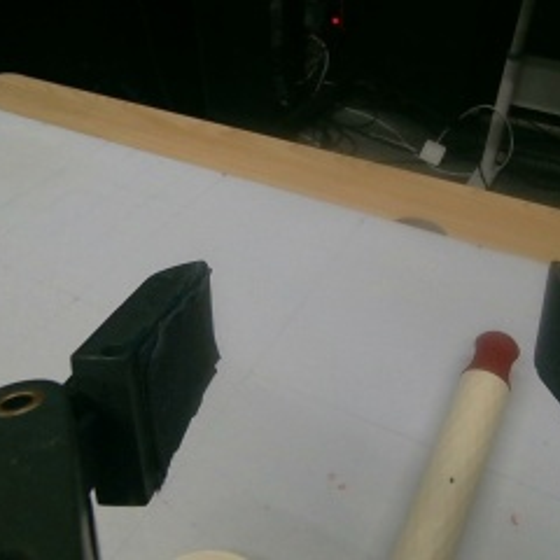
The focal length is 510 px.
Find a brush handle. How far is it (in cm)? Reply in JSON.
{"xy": [430, 533], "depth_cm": 17.8}
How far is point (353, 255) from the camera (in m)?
0.321
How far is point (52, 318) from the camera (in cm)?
28.2
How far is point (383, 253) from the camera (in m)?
0.323
